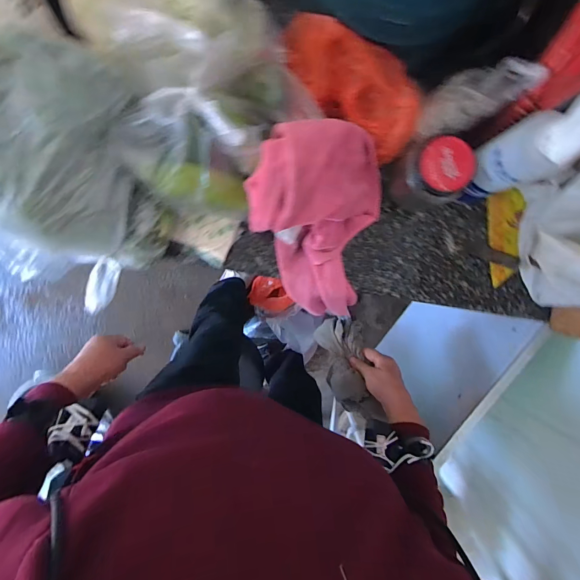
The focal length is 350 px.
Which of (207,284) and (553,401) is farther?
(207,284)

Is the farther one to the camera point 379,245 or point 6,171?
point 379,245

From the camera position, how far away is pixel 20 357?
1301mm

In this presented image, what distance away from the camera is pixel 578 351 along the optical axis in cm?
62.1

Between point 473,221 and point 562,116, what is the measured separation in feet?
0.72

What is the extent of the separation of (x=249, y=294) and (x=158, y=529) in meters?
0.99

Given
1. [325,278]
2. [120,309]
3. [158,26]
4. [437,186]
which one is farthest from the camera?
[120,309]

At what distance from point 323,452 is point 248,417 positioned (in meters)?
0.08

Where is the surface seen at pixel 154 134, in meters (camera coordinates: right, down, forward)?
(-0.135, -0.155, 0.349)

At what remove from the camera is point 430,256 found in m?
0.54

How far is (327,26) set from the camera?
40.1cm

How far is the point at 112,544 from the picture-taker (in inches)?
7.33

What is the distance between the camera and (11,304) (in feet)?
4.20

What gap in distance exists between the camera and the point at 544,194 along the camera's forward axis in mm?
464

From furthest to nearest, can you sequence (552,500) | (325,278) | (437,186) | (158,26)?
1. (552,500)
2. (325,278)
3. (437,186)
4. (158,26)

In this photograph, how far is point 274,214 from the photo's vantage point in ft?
1.31

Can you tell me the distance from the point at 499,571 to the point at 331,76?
0.88 m

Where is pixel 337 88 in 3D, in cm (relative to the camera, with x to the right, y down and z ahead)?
(6.1, -26.1, 45.3)

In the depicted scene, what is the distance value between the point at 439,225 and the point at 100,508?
528 mm

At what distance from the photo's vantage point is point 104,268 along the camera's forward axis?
0.48 metres

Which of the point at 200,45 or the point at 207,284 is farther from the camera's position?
the point at 207,284

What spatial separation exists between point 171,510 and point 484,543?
743mm

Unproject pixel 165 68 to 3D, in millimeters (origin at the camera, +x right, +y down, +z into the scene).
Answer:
(-117, -207, 328)
